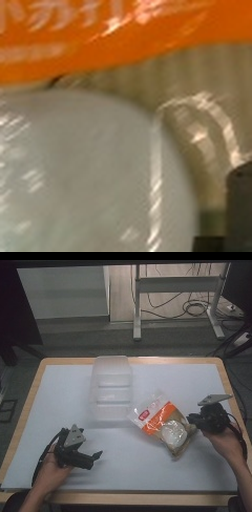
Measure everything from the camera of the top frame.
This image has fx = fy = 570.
Any idea how far pixel (97, 188) is from the bag at (22, 185)? Roughly is fine.
Roughly 18 millimetres in a straight line.

What's the camera's distance to pixel (32, 208)? Roughly is fine.
Maybe 140 millimetres.

So how far away from us is the bag at (22, 185) in this picture? Roughly is fine.
Somewhere near 143 millimetres.

please estimate depth for pixel (118, 32)
Roughly is fine.
The camera is 158 millimetres from pixel (118, 32).

Need depth of pixel (22, 113) from the camera. Roughly is fine.
154 millimetres or so.

depth from camera for pixel (68, 136)
Roughly is fine.
Close to 147 millimetres.

Distance of pixel (118, 63) from the lens? Roughly is fine.
Depth: 155 millimetres.

